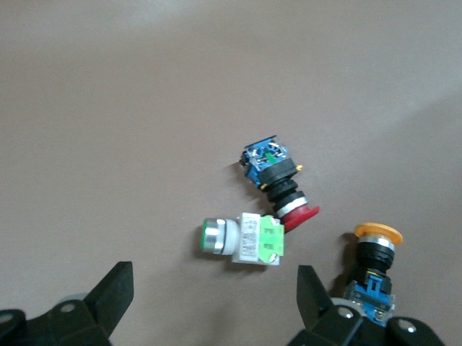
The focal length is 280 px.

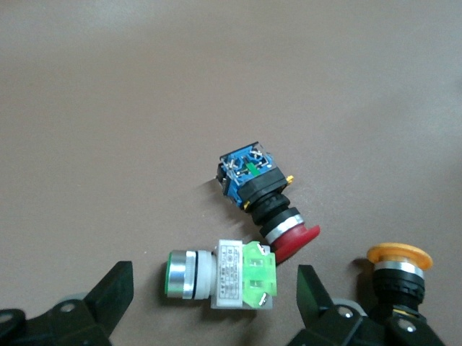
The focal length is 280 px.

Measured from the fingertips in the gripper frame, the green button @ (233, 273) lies 1cm right, 1cm up and 1cm back.
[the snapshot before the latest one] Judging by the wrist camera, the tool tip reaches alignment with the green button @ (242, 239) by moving up.
